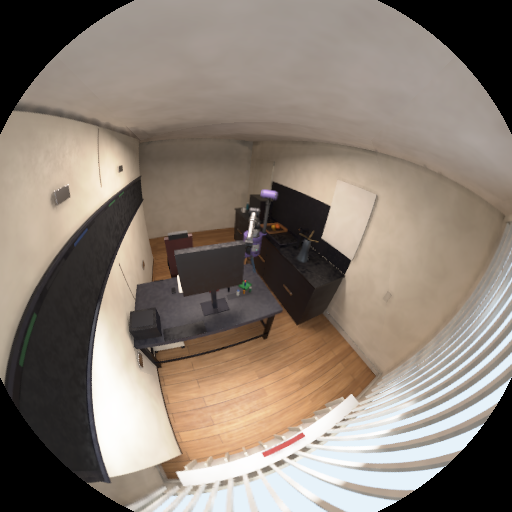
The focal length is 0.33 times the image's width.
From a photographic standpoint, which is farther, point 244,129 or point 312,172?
point 312,172

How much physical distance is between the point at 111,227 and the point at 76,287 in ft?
2.86

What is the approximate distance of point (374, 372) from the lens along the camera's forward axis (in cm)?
176.4

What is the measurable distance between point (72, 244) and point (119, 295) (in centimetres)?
83.9

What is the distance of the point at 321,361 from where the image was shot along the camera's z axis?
2.04 metres

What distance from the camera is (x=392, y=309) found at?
1.62 metres

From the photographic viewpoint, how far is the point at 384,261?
170.8cm

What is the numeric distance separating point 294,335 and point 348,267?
132.5cm

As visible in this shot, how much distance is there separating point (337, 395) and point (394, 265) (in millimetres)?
1853

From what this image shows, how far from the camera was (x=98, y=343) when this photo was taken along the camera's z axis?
65.4 centimetres

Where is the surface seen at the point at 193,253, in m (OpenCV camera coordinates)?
(-0.506, -0.020, 1.321)

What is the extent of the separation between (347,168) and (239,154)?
326.4cm

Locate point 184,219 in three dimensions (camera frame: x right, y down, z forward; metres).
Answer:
(-2.057, -1.050, 4.548)

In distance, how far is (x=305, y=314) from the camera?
2452 mm

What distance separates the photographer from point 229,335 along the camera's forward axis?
91.64 inches

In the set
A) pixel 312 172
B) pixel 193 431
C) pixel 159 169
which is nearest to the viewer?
pixel 193 431

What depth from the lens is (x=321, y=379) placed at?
180.0 centimetres

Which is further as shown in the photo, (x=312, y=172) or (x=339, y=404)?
(x=312, y=172)

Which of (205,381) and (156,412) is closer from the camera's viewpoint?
(156,412)

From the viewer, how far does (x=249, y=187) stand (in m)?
4.80

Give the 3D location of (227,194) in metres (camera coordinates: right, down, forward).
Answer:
(-0.831, -1.794, 4.720)

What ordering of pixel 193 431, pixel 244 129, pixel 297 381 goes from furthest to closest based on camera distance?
pixel 244 129, pixel 297 381, pixel 193 431

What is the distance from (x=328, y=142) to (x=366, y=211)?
47.25 inches
